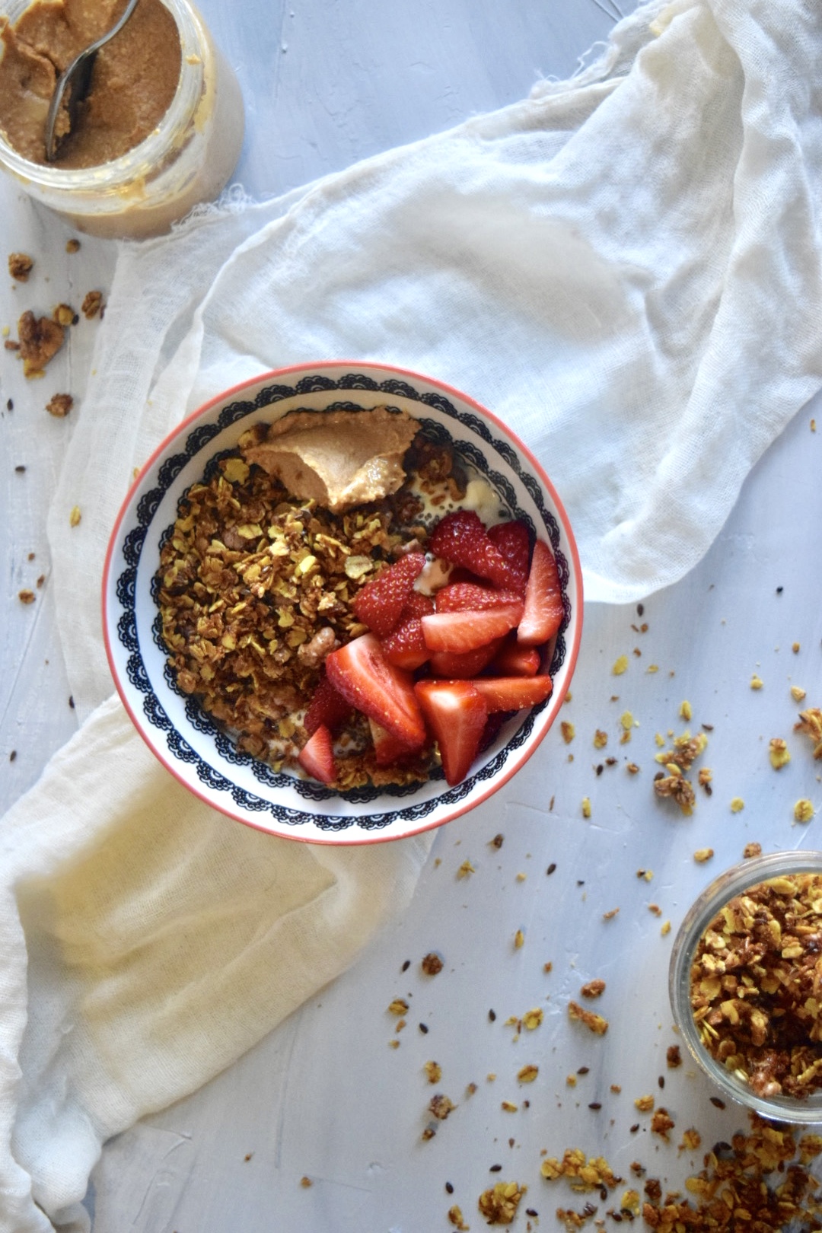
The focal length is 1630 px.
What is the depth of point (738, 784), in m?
0.58
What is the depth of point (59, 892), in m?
0.58
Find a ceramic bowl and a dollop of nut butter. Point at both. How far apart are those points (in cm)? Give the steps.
Ceramic bowl: at (185, 714), depth ≈ 53.3 cm
Dollop of nut butter: at (336, 454), depth ≈ 52.8 cm
Gap in the image plane ≈ 9.8 cm
Depth gap = 53.3 - 52.8 = 0.5 cm
Distance = √(gap in the image plane² + depth gap²) = √(9.8² + 0.5²) = 9.8 cm
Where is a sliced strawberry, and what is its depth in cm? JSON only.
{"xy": [377, 688], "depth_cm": 51.3}
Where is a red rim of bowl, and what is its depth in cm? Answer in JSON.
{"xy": [537, 471], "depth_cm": 51.3}
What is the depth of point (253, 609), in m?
0.52
